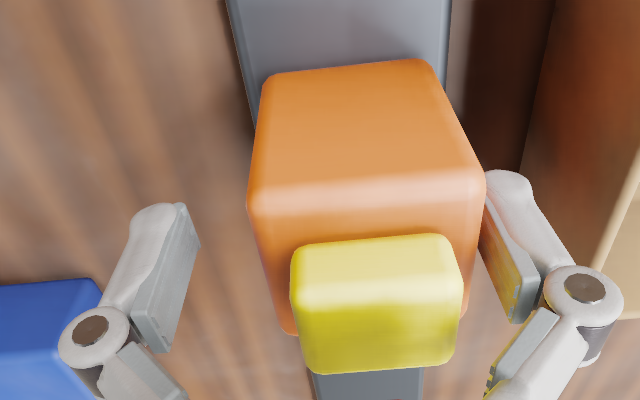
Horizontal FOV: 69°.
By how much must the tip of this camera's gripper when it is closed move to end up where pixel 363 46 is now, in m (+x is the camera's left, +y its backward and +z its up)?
(-0.010, -0.007, 0.044)

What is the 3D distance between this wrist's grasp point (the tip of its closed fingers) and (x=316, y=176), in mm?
31

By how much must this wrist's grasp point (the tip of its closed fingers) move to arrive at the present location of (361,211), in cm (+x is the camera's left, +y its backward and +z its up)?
(-0.6, 3.1, 0.0)

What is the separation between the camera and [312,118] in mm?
107

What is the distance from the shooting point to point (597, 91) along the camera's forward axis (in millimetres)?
113

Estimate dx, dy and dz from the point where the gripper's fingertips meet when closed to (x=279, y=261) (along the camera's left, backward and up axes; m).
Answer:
(0.010, 0.023, -0.011)

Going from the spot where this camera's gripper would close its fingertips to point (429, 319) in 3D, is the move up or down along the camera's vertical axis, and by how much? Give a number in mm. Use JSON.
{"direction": "down", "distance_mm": 20}

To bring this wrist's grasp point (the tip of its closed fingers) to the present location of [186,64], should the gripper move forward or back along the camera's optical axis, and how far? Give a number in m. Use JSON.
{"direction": "forward", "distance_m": 0.022}

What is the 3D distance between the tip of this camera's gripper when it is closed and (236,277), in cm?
10.0

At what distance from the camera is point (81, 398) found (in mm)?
193

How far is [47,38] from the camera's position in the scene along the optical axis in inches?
5.34

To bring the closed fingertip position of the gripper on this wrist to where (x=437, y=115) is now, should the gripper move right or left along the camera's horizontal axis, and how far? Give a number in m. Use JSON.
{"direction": "right", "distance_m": 0.024}

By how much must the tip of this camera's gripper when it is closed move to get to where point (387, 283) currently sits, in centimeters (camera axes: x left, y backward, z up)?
(-1.0, 3.8, -1.3)

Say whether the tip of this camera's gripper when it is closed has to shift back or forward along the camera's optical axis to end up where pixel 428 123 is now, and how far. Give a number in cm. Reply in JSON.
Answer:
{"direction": "back", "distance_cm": 2.0}

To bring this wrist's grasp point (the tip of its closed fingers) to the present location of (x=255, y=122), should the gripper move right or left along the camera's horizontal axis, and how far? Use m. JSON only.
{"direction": "left", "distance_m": 0.022}

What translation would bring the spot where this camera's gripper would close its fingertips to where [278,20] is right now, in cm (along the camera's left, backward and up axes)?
(1.3, -0.2, 4.9)

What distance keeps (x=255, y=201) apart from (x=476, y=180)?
1.66 inches

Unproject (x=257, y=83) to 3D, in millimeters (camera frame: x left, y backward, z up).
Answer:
(18, -134, 34)

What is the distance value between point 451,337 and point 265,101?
0.07m

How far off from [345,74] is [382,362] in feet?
0.24
